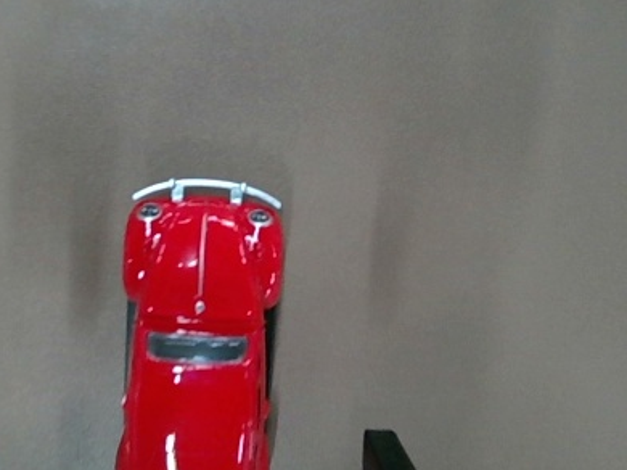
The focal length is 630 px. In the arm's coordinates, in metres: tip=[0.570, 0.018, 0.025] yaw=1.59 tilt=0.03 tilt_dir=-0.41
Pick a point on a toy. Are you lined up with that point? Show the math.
Toy: pixel (196, 390)
Where the gripper would land: (182, 445)
Gap right in the image ≈ 0.005 m
Gap up in the image ≈ 0.019 m
Image right, in the arm's axes = (cos(yaw), sin(yaw)) = (cos(1.59), sin(1.59)) = (-0.019, 1.000)
Image up, in the arm's axes = (-sin(yaw), cos(yaw)) = (-1.000, -0.019)
Move = gap right × image right + gap up × image up = 0.005 × (-0.019, 1.000) + 0.019 × (-1.000, -0.019) = (-0.019, 0.005) m
New position = tip + move = (0.570, 0.018) + (-0.019, 0.005) = (0.551, 0.023) m
Distance to move = √((-0.019)² + 0.005²) = 0.01965 m
Lined up (within 0.02 m)? 0.01965 < 0.02, so yes
